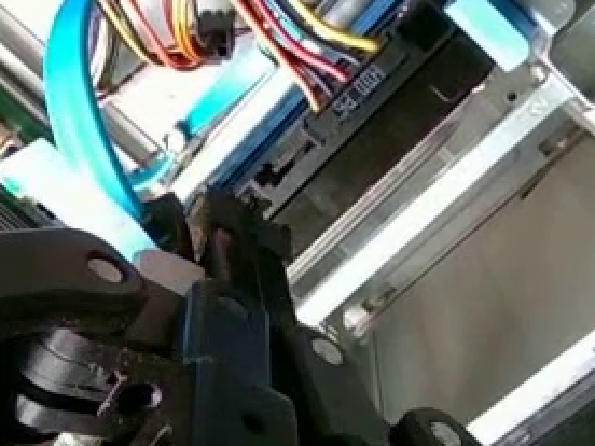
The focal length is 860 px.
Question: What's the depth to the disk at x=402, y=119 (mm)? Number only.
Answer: 179

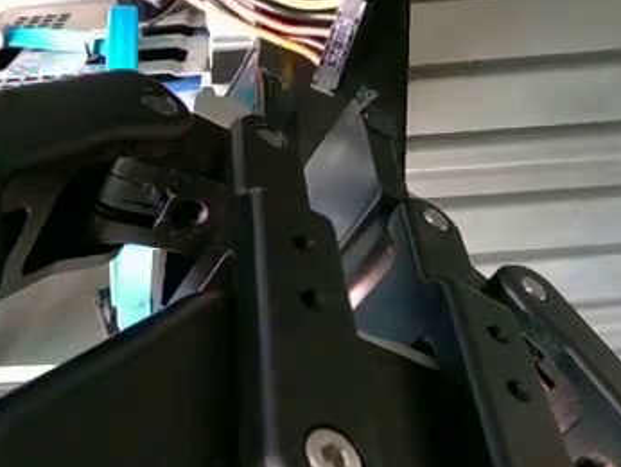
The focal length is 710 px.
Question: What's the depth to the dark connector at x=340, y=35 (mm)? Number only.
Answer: 165

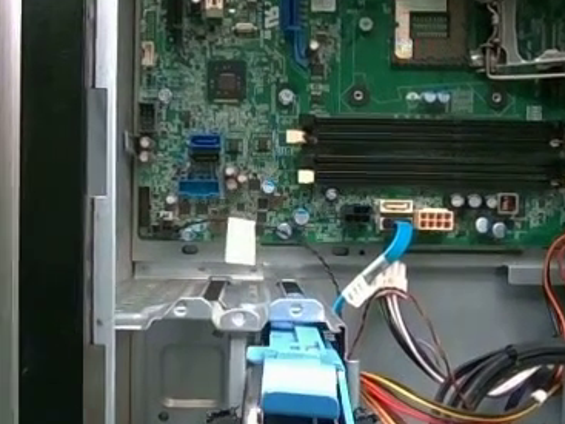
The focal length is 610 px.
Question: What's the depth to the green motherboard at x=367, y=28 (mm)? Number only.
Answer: 333

